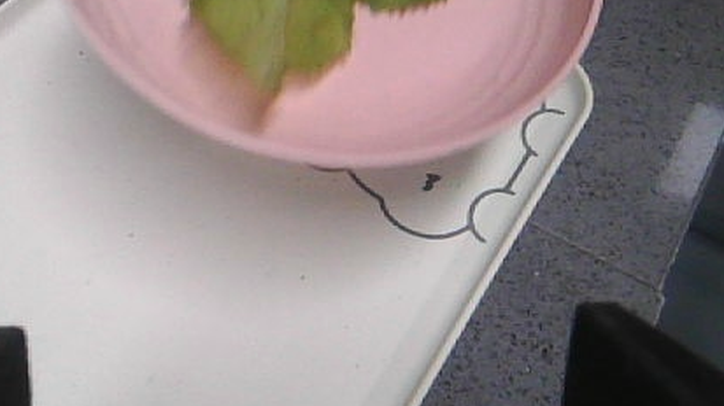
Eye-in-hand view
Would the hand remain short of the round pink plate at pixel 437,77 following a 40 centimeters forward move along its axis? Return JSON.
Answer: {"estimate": false}
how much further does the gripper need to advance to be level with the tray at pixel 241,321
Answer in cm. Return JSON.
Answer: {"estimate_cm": 19.1}
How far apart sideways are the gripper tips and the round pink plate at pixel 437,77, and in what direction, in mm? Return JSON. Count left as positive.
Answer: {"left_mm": -59}
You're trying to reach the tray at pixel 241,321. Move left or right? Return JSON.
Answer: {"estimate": "left"}
